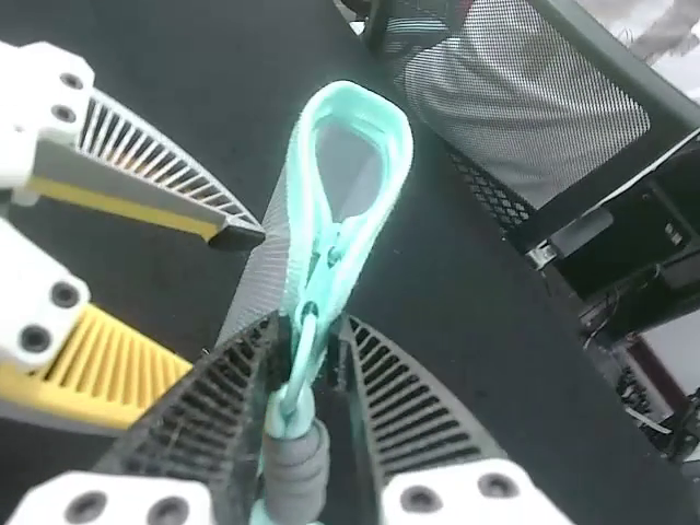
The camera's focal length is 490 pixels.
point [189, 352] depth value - 304 millimetres
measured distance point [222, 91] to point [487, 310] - 286 millimetres
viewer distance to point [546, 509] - 73 millimetres
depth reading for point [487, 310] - 419 millimetres
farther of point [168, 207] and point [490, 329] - point [490, 329]
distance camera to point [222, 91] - 407 millimetres
